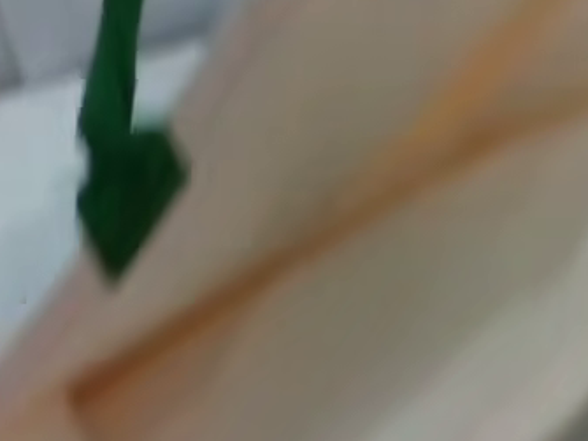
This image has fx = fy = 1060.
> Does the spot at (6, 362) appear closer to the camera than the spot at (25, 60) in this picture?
yes
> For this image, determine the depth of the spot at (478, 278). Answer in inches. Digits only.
13.9
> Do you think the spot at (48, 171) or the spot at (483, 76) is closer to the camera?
spot at (483, 76)
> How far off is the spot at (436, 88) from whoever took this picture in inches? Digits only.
14.6
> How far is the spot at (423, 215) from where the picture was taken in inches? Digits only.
15.5
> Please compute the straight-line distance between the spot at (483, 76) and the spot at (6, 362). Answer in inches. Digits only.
7.5
